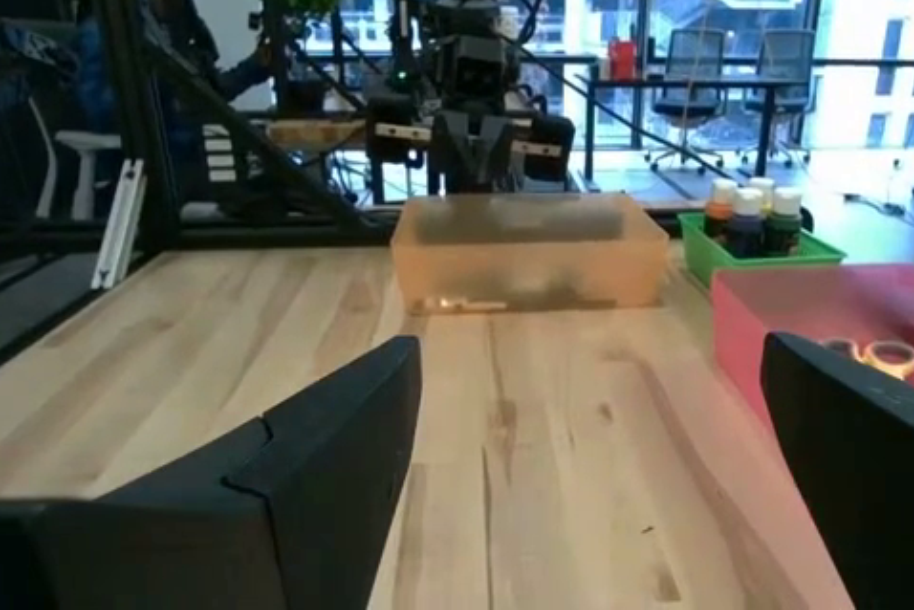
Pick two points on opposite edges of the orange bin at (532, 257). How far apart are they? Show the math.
Physical span ≈ 24.8 cm
Opposite edges: (392, 253), (672, 253)
Span in pixels = 672 − 392 = 280 px
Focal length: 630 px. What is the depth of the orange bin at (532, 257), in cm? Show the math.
Depth = focal length × physical span ÷ span in pixels = 630 × 24.8 ÷ 280 = 55.8 cm
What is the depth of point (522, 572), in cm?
29.7
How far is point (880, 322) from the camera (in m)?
0.523
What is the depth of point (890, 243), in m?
3.531
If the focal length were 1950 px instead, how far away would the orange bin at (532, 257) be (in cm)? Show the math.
Depth = focal length × physical span ÷ span in pixels = 1950 × 24.8 ÷ 280 = 172.7 cm
